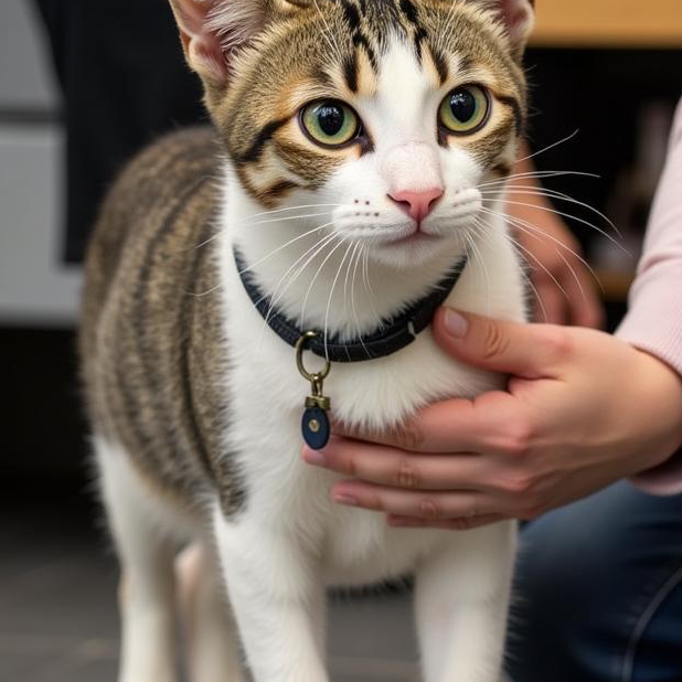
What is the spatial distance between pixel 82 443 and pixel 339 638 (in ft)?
4.41

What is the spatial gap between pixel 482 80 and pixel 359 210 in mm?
162

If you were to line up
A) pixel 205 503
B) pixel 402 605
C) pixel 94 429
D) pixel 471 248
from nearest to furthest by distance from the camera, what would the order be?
pixel 471 248 → pixel 205 503 → pixel 94 429 → pixel 402 605

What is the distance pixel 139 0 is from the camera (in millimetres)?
1893

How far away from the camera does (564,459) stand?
1187mm

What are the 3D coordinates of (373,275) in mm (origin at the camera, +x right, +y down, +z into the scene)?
(24, -49, 1179)

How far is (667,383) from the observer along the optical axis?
123 cm

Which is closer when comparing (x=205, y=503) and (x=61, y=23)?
(x=205, y=503)

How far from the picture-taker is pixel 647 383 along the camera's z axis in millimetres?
1216

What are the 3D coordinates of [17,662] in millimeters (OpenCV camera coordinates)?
(-422, 419, 2066)

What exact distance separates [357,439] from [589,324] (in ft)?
1.56

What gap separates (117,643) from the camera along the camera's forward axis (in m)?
2.16

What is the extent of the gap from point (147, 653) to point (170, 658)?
31 mm

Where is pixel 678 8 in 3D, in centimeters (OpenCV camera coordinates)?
(45, -45, 214)

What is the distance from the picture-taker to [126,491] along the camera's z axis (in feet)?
5.44

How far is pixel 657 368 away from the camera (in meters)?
1.23

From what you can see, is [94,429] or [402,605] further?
[402,605]

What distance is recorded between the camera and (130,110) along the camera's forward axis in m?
1.98

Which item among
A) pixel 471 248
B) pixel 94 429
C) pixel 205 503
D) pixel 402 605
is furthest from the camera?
pixel 402 605

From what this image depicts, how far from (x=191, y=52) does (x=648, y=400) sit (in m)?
0.44

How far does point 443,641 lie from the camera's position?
4.22 ft

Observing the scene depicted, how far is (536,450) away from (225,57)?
1.25 ft
